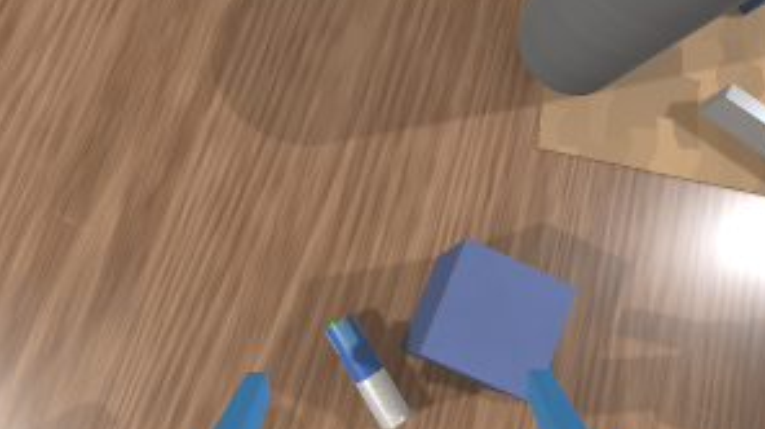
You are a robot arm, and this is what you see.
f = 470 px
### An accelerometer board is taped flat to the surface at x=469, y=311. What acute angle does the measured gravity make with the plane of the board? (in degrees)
90 deg

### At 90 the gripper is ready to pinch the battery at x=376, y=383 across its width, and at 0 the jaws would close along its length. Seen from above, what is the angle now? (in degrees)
59 deg

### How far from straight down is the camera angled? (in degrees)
16 deg

